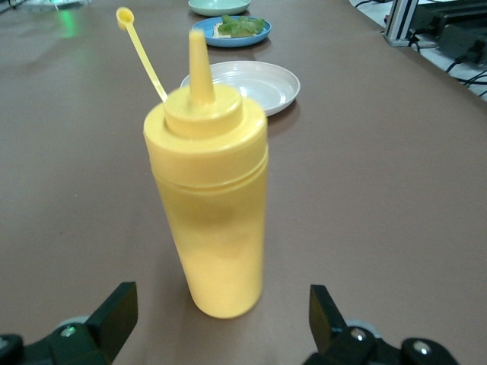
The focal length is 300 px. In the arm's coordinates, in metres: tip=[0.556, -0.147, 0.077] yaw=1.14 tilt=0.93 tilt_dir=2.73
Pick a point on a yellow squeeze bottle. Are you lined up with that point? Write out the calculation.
Yellow squeeze bottle: pixel (205, 136)
Where the gripper would land if it went straight down: (234, 342)
Error right in the image ≈ -0.004 m
Error up in the image ≈ 0.028 m
Image right, in the arm's axes = (cos(yaw), sin(yaw)) = (cos(1.14), sin(1.14)) = (0.418, 0.909)
Image up, in the arm's axes = (-sin(yaw), cos(yaw)) = (-0.909, 0.418)
Move = error right × image right + error up × image up = -0.004 × (0.418, 0.909) + 0.028 × (-0.909, 0.418) = (-0.027, 0.008) m
New position = tip + move = (0.556, -0.147) + (-0.027, 0.008) = (0.529, -0.139) m
Length of the move = √((-0.027)² + 0.008²) = 0.028 m
Lined up (within 0.02 m)? 0.028 ≥ 0.02, so no
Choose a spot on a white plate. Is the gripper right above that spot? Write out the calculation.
White plate: pixel (262, 81)
Where the gripper would land if it went straight down: (234, 342)
Error right in the image ≈ 0.047 m
Error up in the image ≈ 0.439 m
Image right, in the arm's axes = (cos(yaw), sin(yaw)) = (cos(1.14), sin(1.14)) = (0.418, 0.909)
Image up, in the arm's axes = (-sin(yaw), cos(yaw)) = (-0.909, 0.418)
Move = error right × image right + error up × image up = 0.047 × (0.418, 0.909) + 0.439 × (-0.909, 0.418) = (-0.379, 0.226) m
New position = tip + move = (0.556, -0.147) + (-0.379, 0.226) = (0.177, 0.079) m
Length of the move = √((-0.379)² + 0.226²) = 0.441 m
Lined up (within 0.02 m)? 0.441 ≥ 0.02, so no
